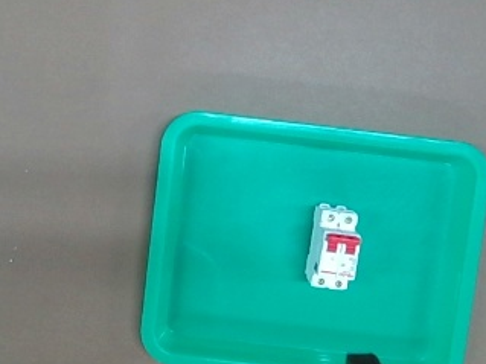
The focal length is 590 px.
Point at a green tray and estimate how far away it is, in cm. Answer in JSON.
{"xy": [232, 305], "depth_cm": 63.1}
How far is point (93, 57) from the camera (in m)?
0.61
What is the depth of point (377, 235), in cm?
62.4
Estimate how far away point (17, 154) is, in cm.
62.1
